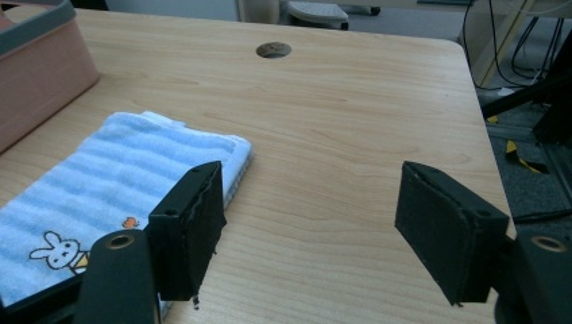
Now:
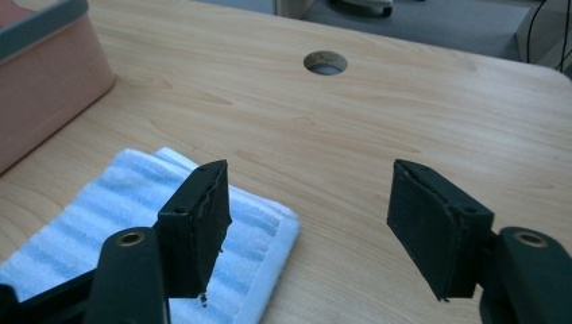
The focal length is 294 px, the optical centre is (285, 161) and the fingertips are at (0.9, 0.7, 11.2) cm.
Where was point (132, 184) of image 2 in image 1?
[122, 134]
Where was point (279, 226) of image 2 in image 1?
[236, 146]
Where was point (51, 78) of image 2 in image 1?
[50, 68]
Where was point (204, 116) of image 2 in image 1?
[176, 93]
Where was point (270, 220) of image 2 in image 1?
[228, 142]
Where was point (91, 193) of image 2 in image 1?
[89, 144]
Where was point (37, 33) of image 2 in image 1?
[38, 30]
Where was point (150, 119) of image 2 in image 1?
[132, 99]
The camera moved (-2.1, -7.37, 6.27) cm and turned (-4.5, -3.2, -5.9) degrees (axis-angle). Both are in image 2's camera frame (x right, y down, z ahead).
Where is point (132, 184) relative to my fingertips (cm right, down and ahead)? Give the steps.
Match in image 1: (122, 134)
Lens distortion: small
Corrected for the turn = (122, 134) rotated by (4.5, 3.2, 5.9) degrees = (146, 96)
Parallax in y = 96 - 184 = -88 px
Pixels from centre = 96 - 161 = -65 px
Depth = (focal length * move down - pixels from centre * move ahead) / parallax = (294 * (-7.37) - (-65) * 6.27) / (-88) = (-2166.78 - (-407.55)) / (-88) = -1759.23 / (-88) = 20.0 cm
Right of the camera = (x - centre x) * depth / focal length = (132 - 285) * 20.0 / 294 = -10.4 cm
Down from the camera = (y - centre y) * depth / focal length = (184 - 161) * 20.0 / 294 = 1.6 cm
From the fingertips = (right, down, depth) - fingertips = (-10.4, 1.6, 20.0) - (0.9, 0.7, 11.2) = (-11.3, 0.9, 8.8) cm
Is that point where the fingertips would close? no
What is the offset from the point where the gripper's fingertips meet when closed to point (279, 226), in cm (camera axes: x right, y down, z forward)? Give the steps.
Match in image 1: (236, 146)
Lens distortion: small
Corrected for the turn = (236, 146) rotated by (4.5, 3.2, 5.9) degrees = (255, 119)
Parallax in y = 119 - 226 = -107 px
Pixels from centre = 119 - 161 = -42 px
Depth = (focal length * move down - pixels from centre * move ahead) / parallax = (294 * (-7.37) - (-42) * 6.27) / (-107) = (-2166.78 - (-263.34)) / (-107) = -1903.44 / (-107) = 17.8 cm
Right of the camera = (x - centre x) * depth / focal length = (279 - 285) * 17.8 / 294 = -0.4 cm
Down from the camera = (y - centre y) * depth / focal length = (226 - 161) * 17.8 / 294 = 3.9 cm
From the fingertips = (right, down, depth) - fingertips = (-0.4, 3.9, 17.8) - (0.9, 0.7, 11.2) = (-1.3, 3.2, 6.6) cm
Is that point where the fingertips would close? no
